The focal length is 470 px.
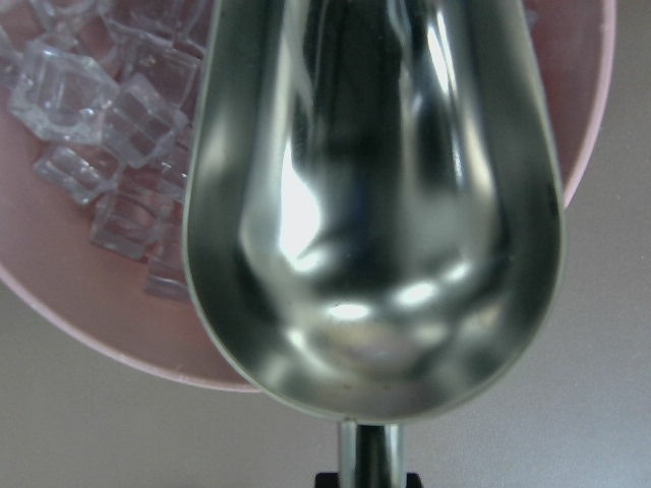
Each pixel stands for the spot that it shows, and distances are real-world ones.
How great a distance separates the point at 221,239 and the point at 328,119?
0.042m

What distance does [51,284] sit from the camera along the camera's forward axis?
0.541ft

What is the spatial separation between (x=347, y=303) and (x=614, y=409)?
23.2 cm

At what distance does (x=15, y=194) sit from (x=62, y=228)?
19 millimetres

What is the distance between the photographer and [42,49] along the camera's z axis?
0.523ft

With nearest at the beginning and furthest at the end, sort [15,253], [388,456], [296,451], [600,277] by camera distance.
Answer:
[388,456], [15,253], [600,277], [296,451]

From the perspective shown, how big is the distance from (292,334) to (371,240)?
33 millimetres

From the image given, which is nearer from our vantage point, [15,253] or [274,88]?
[274,88]

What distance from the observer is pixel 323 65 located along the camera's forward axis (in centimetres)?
12.5

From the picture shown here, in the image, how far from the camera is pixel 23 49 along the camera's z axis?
157 mm

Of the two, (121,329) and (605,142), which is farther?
(605,142)

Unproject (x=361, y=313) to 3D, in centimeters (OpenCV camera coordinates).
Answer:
(0.9, 1.9, 12.6)

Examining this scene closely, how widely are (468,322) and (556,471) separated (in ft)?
0.734

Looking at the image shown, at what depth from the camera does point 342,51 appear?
0.413ft

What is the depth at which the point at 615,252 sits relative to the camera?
0.244 m

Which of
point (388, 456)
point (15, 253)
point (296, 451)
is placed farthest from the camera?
point (296, 451)

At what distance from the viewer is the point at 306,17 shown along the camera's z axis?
123mm

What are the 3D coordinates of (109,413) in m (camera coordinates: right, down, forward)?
(-0.130, 0.102, 0.281)

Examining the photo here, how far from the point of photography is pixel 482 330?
0.414ft

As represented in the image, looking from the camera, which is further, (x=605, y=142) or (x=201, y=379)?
(x=605, y=142)

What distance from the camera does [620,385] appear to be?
0.877 ft

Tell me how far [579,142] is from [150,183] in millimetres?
157

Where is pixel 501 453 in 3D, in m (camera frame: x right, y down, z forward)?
(0.106, 0.128, 0.283)
